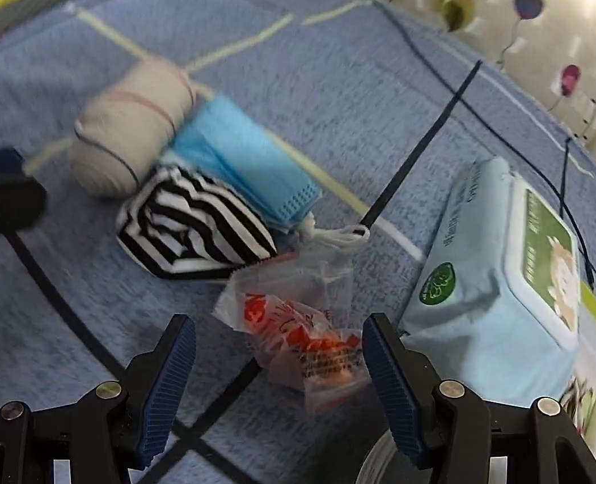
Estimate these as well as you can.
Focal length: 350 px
i need the depth for point [208, 473] -> about 4.8 in
Estimate the true distance between point [474, 98] and point [42, 477]. -> about 17.4 in
Which has more distance from the camera: point [494, 189] or point [173, 334]? -> point [494, 189]
Need depth of point [474, 98] from the camera. -> about 13.2 in
depth from camera for point [533, 79] -> about 14.5 in
i need the depth for point [42, 477] -> about 2.0 in
How much is the distance from point [173, 334] to point [343, 155]? -> about 6.6 in
